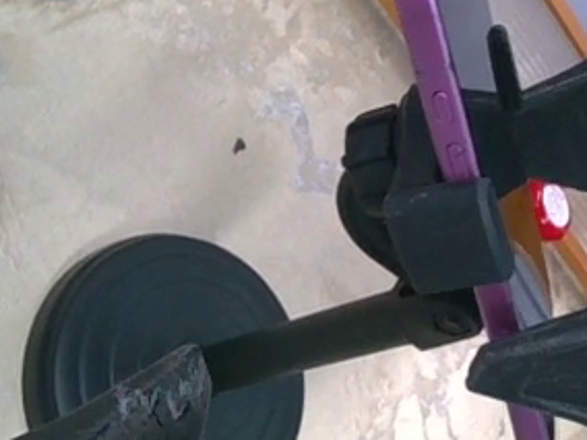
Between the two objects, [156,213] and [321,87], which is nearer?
[156,213]

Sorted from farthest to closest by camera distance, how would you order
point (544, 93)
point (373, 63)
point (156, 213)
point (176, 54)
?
1. point (373, 63)
2. point (176, 54)
3. point (156, 213)
4. point (544, 93)

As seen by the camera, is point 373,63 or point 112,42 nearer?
point 112,42

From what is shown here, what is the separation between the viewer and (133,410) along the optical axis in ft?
0.398

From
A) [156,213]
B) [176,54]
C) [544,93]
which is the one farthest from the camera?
[176,54]

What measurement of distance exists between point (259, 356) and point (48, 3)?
0.169 m

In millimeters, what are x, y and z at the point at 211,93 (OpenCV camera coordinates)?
(-34, -56, 410)

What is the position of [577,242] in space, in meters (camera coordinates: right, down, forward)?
(0.190, 0.015, 0.573)

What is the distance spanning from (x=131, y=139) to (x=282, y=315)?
9.5cm

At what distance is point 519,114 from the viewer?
0.241 meters

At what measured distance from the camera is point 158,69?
394 mm

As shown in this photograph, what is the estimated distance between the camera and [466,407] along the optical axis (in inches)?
18.30

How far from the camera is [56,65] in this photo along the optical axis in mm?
363

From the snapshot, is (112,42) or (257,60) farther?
(257,60)

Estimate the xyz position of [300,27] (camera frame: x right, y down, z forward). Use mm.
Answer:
(5, -98, 460)

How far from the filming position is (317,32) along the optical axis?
470mm

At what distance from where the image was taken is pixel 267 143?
42.3 cm

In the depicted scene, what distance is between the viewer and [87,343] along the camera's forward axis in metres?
0.326

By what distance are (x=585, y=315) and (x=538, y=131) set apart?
79mm

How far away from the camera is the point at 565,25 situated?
2.087ft

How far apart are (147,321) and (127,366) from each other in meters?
0.019

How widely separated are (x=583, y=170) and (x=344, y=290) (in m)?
0.189

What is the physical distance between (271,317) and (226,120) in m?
0.091
